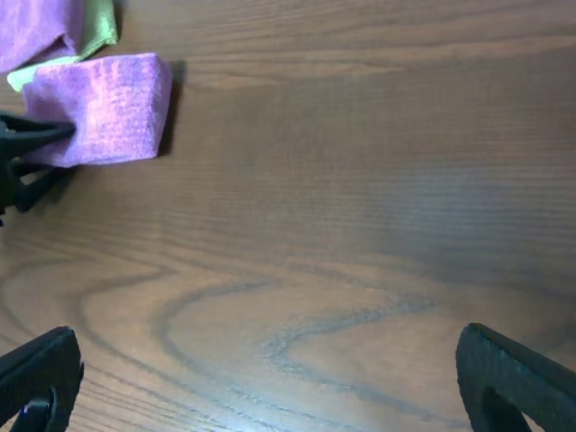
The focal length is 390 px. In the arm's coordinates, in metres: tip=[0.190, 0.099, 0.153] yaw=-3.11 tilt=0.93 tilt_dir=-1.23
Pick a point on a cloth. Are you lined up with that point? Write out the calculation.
Cloth: at (106, 94)
Spot straight below the gripper: (367, 381)
Error right in the image ≈ -0.214 m
Error up in the image ≈ 0.255 m
Image right, in the arm's axes = (cos(yaw), sin(yaw)) = (cos(-3.11), sin(-3.11)) = (-1.000, -0.032)
Image up, in the arm's axes = (-sin(yaw), cos(yaw)) = (0.032, -1.000)
Move = error right × image right + error up × image up = -0.214 × (-1.000, -0.032) + 0.255 × (0.032, -1.000) = (0.222, -0.248) m
Target = tip + move = (0.190, 0.099) + (0.222, -0.248) = (0.412, -0.149) m
Length of the move = √(0.222² + (-0.248)²) = 0.333 m
Lined up (within 0.02 m)? 0.333 ≥ 0.02, so no
